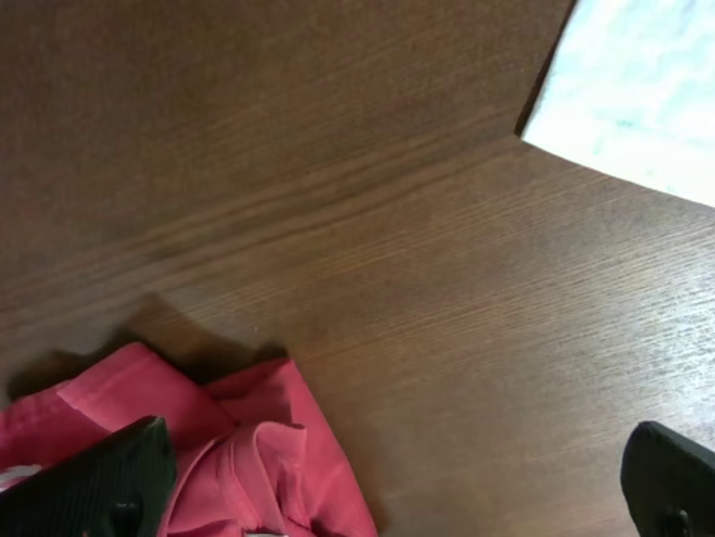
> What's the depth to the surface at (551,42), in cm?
about 22.1cm
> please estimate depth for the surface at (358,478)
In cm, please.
about 31.3cm
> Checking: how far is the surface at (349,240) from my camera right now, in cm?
about 26.6cm
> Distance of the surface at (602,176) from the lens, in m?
about 0.236m
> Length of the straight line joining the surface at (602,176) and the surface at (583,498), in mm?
about 202mm
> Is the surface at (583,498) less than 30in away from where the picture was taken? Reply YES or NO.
YES
